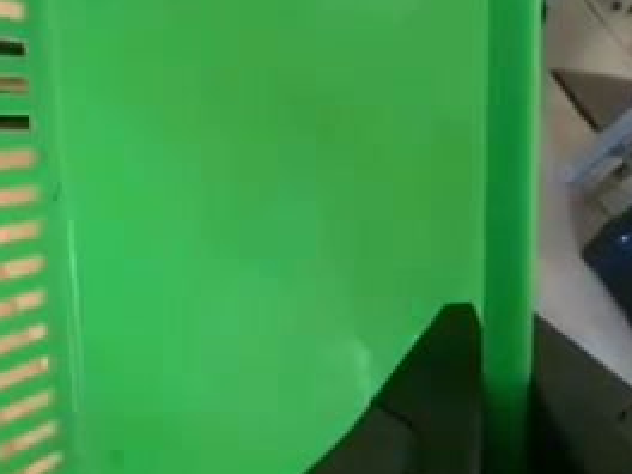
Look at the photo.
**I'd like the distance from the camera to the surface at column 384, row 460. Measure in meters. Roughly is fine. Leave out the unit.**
0.06

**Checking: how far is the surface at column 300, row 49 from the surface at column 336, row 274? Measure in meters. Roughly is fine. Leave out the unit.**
0.06

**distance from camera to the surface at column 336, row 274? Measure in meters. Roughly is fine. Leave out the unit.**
0.21

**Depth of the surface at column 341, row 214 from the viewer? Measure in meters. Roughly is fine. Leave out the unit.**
0.20

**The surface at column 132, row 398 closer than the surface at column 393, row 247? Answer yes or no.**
No.

